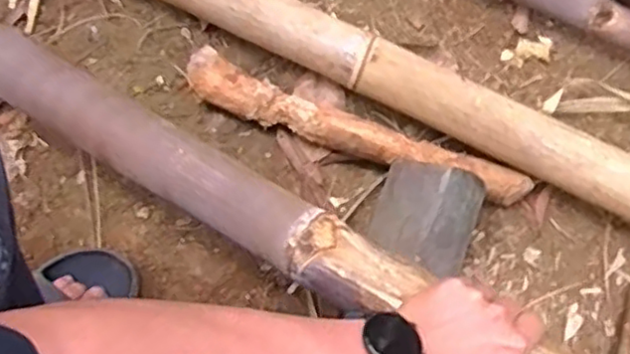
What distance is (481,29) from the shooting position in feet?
2.555

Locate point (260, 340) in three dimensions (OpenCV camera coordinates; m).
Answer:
(-0.034, 0.102, 0.410)

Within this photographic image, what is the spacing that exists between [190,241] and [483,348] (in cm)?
36.1

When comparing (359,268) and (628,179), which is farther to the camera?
(628,179)

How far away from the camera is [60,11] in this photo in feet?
2.551

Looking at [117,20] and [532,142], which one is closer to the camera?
[532,142]

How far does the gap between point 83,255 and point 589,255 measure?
0.547m

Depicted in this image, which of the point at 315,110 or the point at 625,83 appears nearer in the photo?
the point at 315,110

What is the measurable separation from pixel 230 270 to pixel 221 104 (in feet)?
0.591

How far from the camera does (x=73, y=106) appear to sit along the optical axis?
0.612 m

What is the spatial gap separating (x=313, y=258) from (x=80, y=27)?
43.5 cm

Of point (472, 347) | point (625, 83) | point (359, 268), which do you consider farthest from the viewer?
point (625, 83)

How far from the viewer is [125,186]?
727mm

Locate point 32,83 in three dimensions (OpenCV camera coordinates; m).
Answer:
(-0.266, -0.088, 0.620)

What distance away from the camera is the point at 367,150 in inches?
27.55

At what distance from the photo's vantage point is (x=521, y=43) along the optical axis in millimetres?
771

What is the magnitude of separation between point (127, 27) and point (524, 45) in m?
0.466

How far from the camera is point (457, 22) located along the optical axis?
2.561ft

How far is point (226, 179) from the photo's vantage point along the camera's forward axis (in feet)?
1.880

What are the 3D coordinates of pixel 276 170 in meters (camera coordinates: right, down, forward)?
(-0.043, -0.007, 0.734)

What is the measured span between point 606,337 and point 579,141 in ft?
0.706

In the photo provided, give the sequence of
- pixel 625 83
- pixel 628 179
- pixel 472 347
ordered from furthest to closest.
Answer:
pixel 625 83, pixel 628 179, pixel 472 347

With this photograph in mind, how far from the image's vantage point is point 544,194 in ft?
2.415
